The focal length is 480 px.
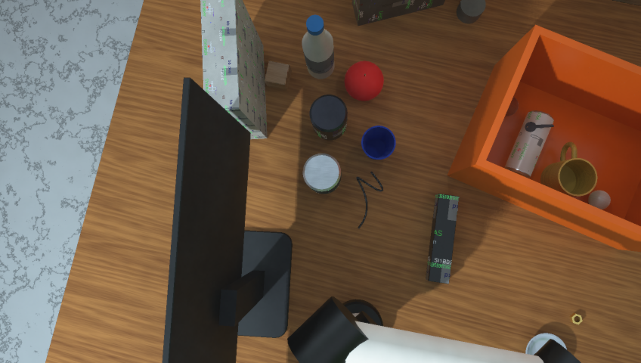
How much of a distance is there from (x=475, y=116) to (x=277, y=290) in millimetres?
550

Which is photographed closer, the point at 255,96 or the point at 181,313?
the point at 181,313

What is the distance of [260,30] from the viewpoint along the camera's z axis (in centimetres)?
106.5

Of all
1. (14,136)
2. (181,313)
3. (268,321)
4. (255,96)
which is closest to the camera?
(181,313)

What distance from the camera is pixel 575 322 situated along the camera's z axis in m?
0.981

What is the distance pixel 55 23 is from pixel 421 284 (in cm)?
185.1

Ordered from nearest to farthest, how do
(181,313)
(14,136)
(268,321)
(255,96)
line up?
(181,313) → (255,96) → (268,321) → (14,136)

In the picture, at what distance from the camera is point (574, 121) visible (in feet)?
3.339

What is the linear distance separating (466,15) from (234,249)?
0.675 metres

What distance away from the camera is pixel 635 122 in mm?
983

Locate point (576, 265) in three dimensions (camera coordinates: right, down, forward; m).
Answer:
(0.530, 0.173, 0.999)

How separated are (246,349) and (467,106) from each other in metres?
0.698

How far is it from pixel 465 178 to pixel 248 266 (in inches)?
19.04

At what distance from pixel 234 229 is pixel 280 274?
22.6 cm

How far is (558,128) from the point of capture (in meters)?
1.018

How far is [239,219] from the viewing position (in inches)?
33.94

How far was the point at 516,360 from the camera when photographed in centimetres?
68.7

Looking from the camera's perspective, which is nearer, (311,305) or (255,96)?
(255,96)

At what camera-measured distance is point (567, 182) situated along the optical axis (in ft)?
3.298

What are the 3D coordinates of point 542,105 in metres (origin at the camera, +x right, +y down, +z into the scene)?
(0.471, -0.161, 1.023)

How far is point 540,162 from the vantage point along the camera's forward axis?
1014mm

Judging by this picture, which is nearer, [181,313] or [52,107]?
[181,313]

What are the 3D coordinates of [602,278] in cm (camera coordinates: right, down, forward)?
(58.3, 20.0, 99.5)
